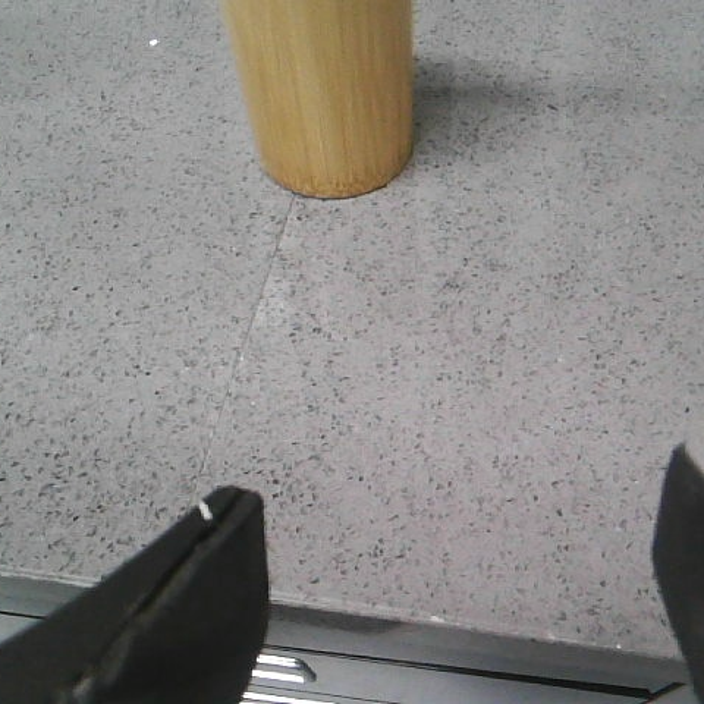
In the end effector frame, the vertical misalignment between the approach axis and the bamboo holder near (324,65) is 7.0cm up.
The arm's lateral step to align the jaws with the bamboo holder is 5.2cm to the left.
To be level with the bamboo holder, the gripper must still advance 21.3cm.
